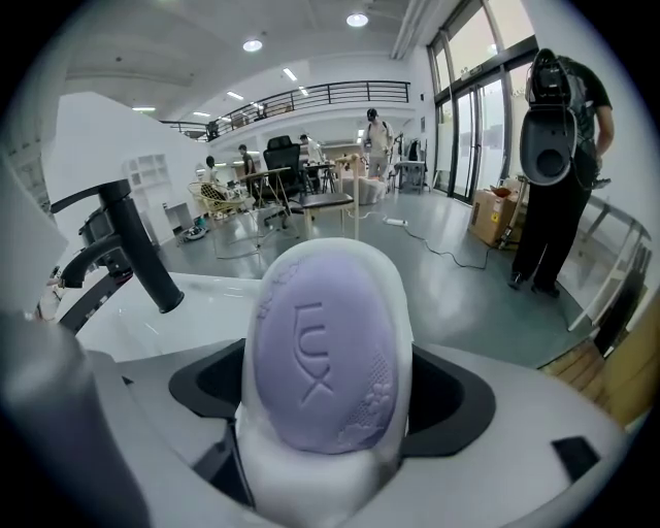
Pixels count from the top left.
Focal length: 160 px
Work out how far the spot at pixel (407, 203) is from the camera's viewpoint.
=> Somewhere near 244.8 centimeters.
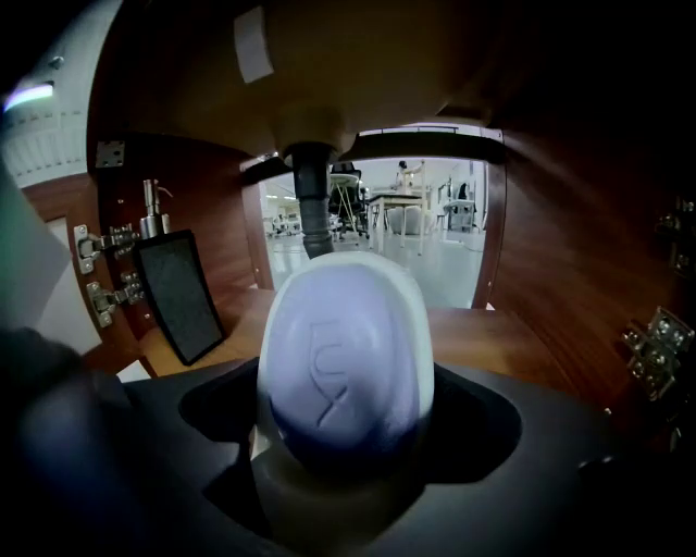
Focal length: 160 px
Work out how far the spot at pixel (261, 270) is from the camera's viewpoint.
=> Somewhere near 43.7 centimeters.
